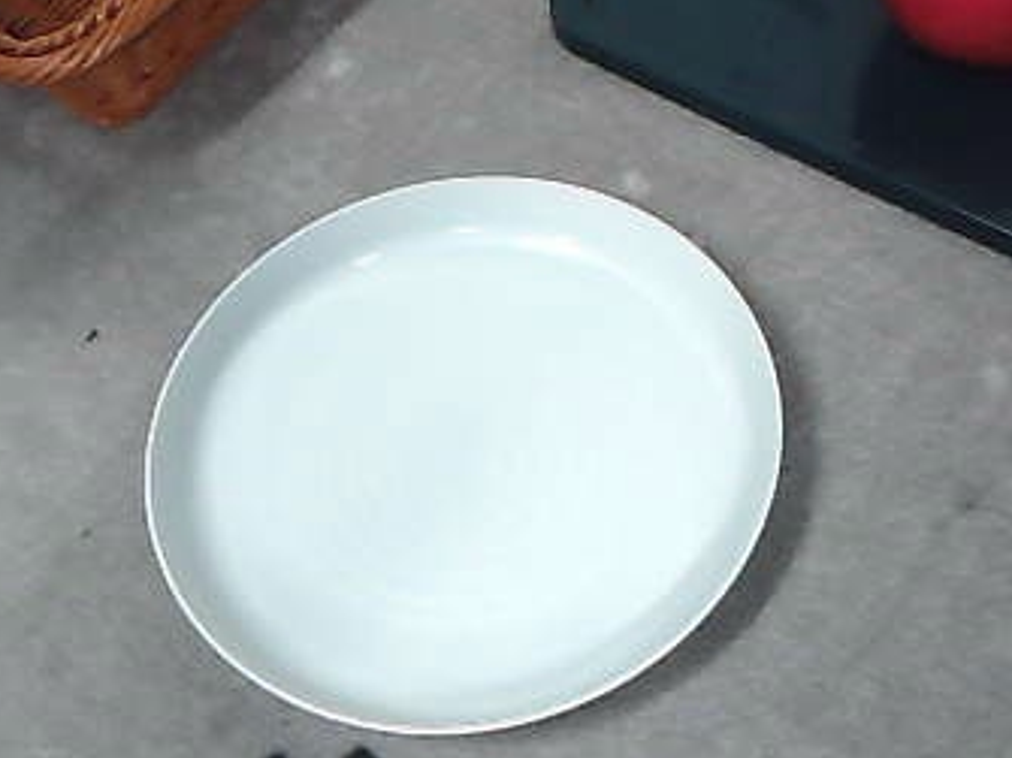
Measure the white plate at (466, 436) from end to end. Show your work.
Physical size ≈ 18.3 cm
Endpoints: (149, 456), (777, 456)
Apparent size = 777 - 149 = 628 px
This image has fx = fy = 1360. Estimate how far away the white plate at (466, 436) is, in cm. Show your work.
Depth = focal length * physical size / apparent size = 1360 * 18.3 / 628 = 39.6 cm
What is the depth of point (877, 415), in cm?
38.4
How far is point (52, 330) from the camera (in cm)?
47.6
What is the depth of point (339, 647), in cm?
38.7
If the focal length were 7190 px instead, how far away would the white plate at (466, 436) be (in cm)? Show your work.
Depth = focal length * physical size / apparent size = 7190 * 18.3 / 628 = 209.5 cm
